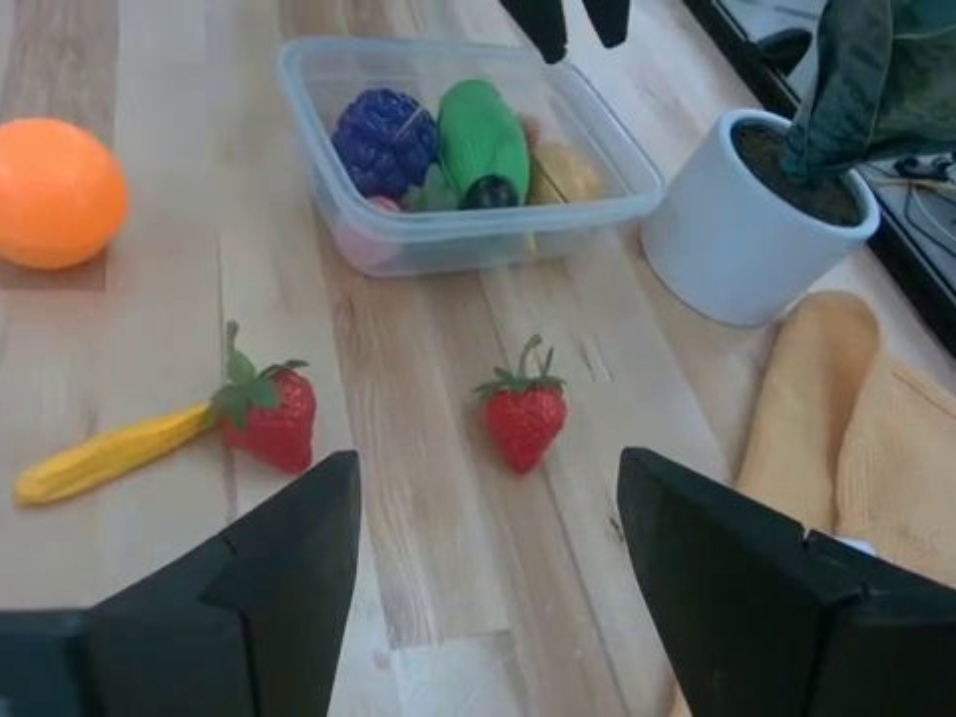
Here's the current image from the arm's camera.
Compute the lateral displacement of the yellow pepper at (110, 455) from the center of the fingertips. I need it in meters. Format: JSON Use signs: + is left.
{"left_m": 0.114}
how far is the yellow pepper at (110, 455) in front of gripper along the direction its pointing
I need it in meters. Format: JSON
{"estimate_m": 0.087}
